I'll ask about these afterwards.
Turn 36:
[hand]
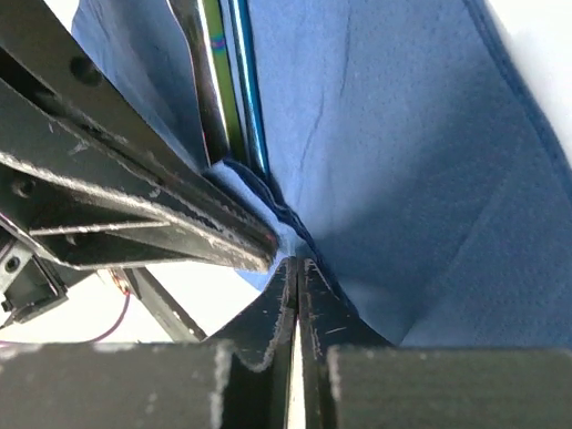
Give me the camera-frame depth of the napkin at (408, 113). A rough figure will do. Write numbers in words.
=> Eight centimetres.
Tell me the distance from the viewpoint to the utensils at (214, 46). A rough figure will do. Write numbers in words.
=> Twelve centimetres.
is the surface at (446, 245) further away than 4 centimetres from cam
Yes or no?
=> Yes.
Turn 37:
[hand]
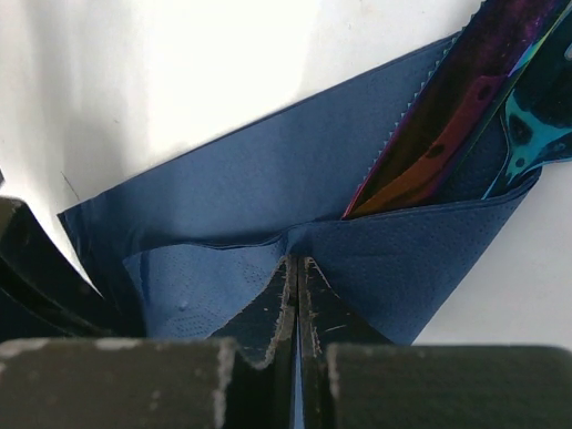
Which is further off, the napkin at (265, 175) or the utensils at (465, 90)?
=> The napkin.
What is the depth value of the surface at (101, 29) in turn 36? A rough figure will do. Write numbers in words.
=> Eighteen centimetres.
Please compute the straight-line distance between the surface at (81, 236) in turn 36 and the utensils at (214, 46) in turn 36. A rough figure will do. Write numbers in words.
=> Nine centimetres.
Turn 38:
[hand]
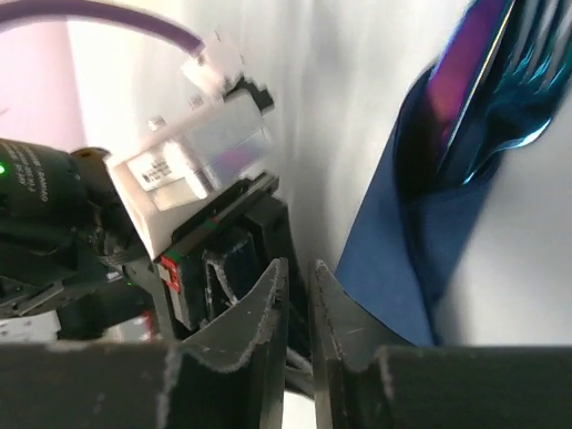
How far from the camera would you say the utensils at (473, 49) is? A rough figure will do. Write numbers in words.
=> Thirteen centimetres.
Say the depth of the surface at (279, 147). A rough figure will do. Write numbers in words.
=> Twenty-five centimetres.
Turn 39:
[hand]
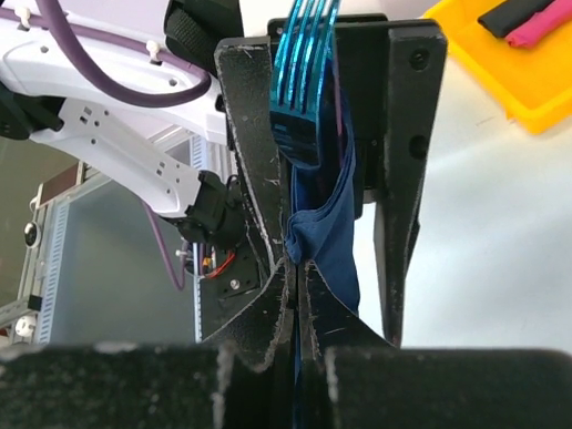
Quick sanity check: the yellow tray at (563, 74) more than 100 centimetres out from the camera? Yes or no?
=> No.
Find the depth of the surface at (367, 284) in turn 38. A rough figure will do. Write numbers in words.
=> Twenty centimetres.
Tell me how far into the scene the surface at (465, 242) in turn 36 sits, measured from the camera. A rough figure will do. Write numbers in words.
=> Nine centimetres.
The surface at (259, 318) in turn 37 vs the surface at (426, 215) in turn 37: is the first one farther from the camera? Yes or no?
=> No.
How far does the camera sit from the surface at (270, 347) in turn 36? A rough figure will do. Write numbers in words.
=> Eight centimetres.
